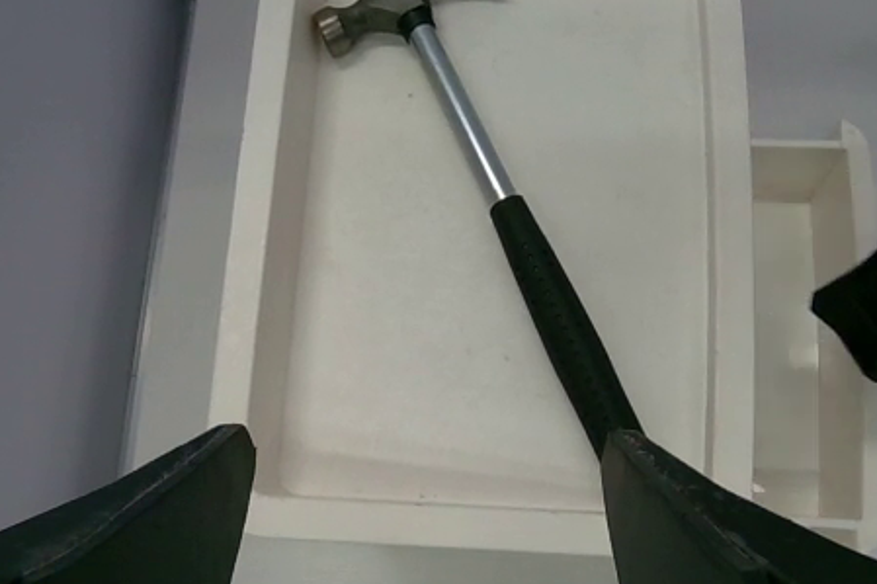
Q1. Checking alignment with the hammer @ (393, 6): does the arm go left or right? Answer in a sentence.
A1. To line up with the hammer @ (393, 6), the gripper must shift left.

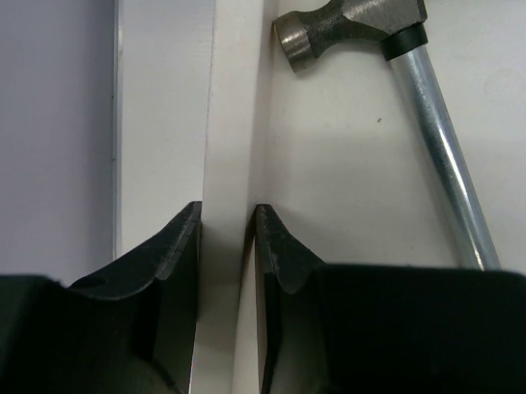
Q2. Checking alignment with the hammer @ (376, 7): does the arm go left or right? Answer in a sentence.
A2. To line up with the hammer @ (376, 7), the gripper must shift right.

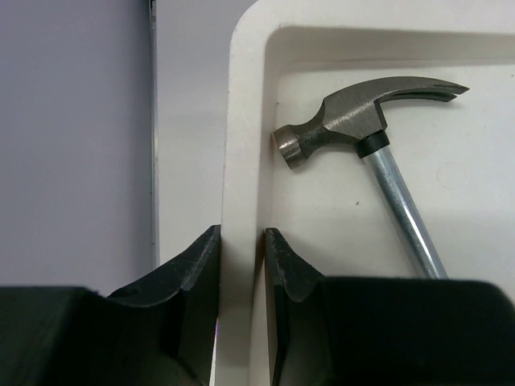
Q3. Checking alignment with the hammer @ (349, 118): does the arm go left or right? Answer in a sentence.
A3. To line up with the hammer @ (349, 118), the gripper must shift right.

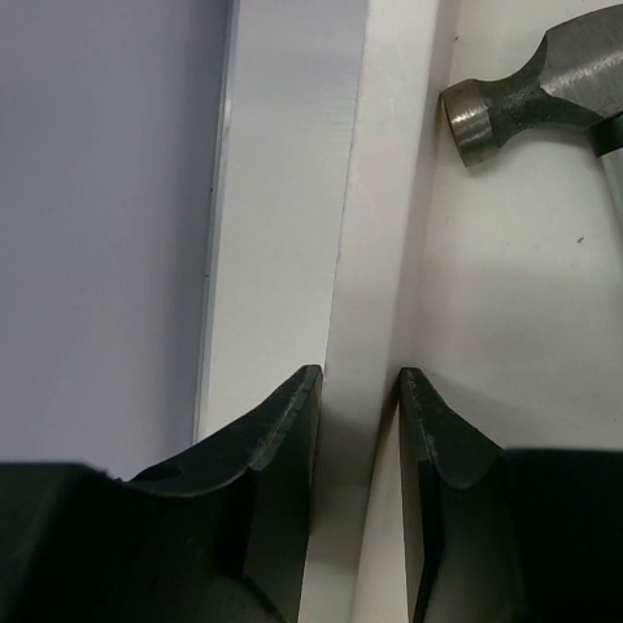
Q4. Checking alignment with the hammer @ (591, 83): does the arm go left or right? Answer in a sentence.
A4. To line up with the hammer @ (591, 83), the gripper must shift right.

